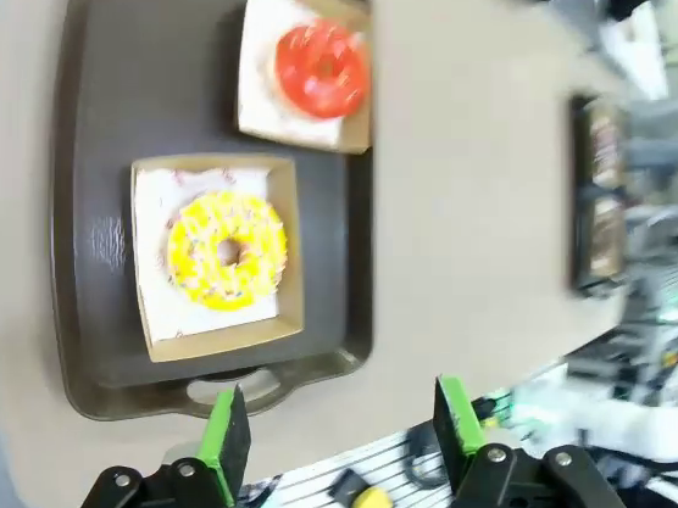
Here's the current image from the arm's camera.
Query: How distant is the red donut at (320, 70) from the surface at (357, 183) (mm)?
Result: approx. 116 millimetres
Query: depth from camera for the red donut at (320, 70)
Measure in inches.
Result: approx. 14.1 inches
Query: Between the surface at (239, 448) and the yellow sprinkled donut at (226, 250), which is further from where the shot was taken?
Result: the yellow sprinkled donut at (226, 250)
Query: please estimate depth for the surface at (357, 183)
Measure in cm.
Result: approx. 42.3 centimetres
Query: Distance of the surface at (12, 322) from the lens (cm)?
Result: approx. 26.5 centimetres
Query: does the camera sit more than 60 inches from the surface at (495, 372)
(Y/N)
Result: N
